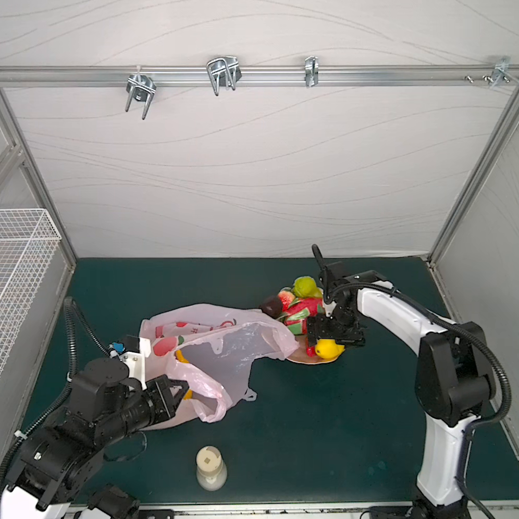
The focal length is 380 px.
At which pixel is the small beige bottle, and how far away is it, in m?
(212, 472), 0.737 m
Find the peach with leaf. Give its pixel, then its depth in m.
(286, 297), 1.023 m
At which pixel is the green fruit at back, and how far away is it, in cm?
(304, 287), 103.2 cm
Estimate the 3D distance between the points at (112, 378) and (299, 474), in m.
0.526
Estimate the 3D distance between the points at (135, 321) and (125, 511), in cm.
50.6
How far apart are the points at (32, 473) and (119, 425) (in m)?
0.118
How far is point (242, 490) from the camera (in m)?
0.796
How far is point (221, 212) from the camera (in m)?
1.124
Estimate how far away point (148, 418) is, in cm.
57.5
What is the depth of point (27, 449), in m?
0.455
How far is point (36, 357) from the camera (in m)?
1.065
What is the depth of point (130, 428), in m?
0.547
